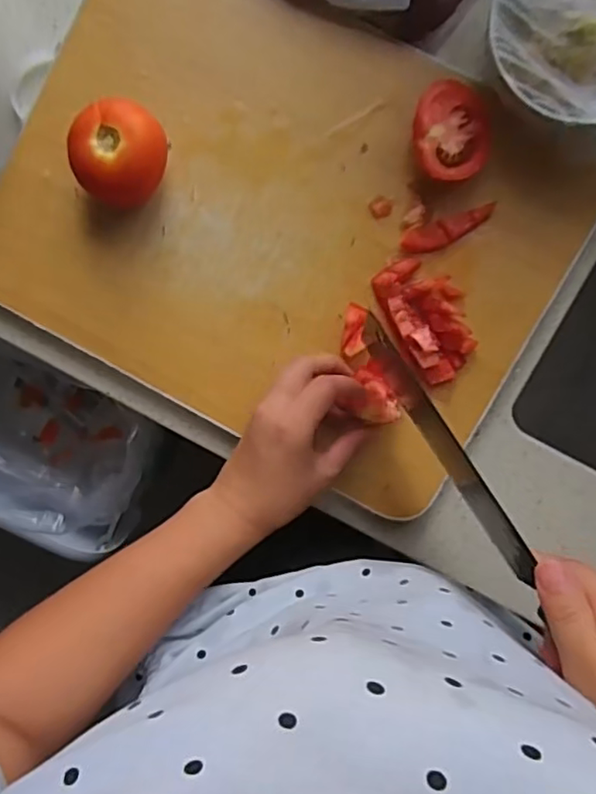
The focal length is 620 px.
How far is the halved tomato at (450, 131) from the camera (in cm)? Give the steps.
Edge pixels: (449, 78), (449, 183)
Actual size ≈ 7.2 cm
Size in pixels = 183 − 78 = 105 px
Distance from the camera = focal length × actual size ÷ size in pixels = 620 × 7.2 ÷ 105 = 42.5 cm
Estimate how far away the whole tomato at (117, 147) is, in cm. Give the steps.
Edge pixels: (117, 98), (117, 209)
Actual size ≈ 7.7 cm
Size in pixels = 209 − 98 = 111 px
Distance from the camera = focal length × actual size ÷ size in pixels = 620 × 7.7 ÷ 111 = 43.0 cm
